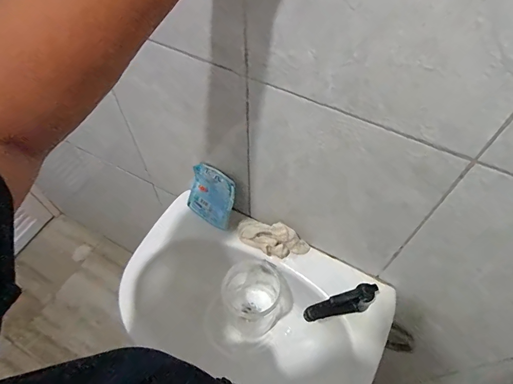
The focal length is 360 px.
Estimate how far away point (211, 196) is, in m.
0.638
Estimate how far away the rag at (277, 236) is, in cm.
62.1
